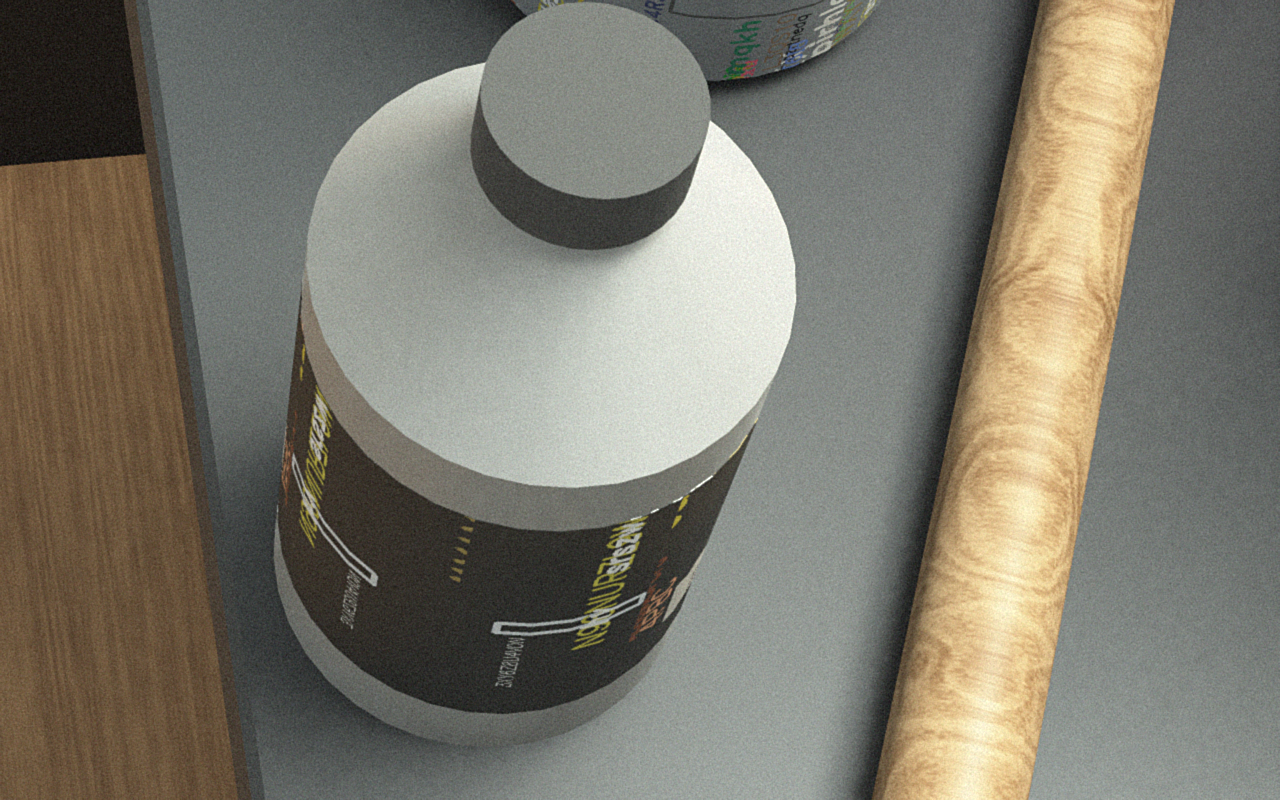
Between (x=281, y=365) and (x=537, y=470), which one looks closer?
(x=537, y=470)

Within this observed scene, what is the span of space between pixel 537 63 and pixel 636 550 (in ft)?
0.269

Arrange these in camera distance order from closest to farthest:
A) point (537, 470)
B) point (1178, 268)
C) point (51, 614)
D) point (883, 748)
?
point (537, 470)
point (883, 748)
point (1178, 268)
point (51, 614)

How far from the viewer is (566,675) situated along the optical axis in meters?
0.484

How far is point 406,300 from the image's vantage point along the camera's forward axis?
0.416m

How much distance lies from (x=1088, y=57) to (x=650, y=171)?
185mm

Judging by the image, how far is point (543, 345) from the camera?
411 millimetres

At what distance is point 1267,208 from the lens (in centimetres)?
57.9

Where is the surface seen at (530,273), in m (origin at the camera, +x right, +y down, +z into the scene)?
(-0.014, -0.017, 0.407)

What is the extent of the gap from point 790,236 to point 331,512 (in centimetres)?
13.4

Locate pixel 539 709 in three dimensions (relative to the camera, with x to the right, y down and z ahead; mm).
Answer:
(-16, 50, 494)

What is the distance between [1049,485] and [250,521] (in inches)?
5.28

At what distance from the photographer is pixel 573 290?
408 millimetres

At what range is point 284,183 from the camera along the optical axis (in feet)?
1.804

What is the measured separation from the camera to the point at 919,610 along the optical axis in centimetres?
51.1

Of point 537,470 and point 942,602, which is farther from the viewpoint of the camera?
point 942,602

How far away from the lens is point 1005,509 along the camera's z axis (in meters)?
0.513

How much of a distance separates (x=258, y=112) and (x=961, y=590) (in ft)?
0.509

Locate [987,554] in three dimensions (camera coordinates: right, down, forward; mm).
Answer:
(57, 25, 509)

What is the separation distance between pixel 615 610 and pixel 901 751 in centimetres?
6.0

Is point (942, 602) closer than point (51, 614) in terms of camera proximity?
Yes

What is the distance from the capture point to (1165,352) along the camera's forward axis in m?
0.561

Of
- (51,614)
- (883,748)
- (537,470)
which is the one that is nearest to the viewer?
(537,470)
